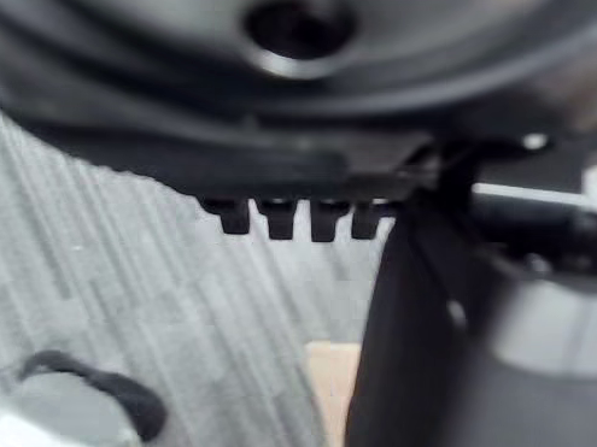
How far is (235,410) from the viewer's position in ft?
1.852

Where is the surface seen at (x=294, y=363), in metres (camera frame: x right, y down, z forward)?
(-0.006, 0.250, 0.622)

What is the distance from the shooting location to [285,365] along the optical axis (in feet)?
2.015

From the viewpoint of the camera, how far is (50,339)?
496 mm

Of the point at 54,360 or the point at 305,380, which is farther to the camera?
the point at 305,380

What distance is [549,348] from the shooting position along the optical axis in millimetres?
39

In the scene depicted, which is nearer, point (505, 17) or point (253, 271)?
point (505, 17)

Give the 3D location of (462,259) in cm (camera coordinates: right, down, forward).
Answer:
(2.2, 0.5, 4.7)

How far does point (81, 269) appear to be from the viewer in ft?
1.749

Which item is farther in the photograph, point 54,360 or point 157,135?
point 54,360

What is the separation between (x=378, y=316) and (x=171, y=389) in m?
0.560

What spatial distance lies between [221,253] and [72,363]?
26.0 cm

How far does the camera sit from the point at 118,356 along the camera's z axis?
0.522 meters

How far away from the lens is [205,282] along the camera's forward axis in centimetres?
59.9

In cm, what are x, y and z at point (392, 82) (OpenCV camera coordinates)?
(1.2, -1.8, 4.6)

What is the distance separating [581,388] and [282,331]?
619mm

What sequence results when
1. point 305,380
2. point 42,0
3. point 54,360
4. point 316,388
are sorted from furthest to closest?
point 305,380 > point 316,388 > point 54,360 > point 42,0

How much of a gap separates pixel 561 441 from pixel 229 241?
613 mm

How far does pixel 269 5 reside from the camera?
0.043 metres

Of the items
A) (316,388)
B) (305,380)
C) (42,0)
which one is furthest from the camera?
(305,380)

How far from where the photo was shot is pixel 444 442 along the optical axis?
45 millimetres

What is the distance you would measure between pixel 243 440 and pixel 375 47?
638 millimetres

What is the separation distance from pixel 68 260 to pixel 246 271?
0.872ft
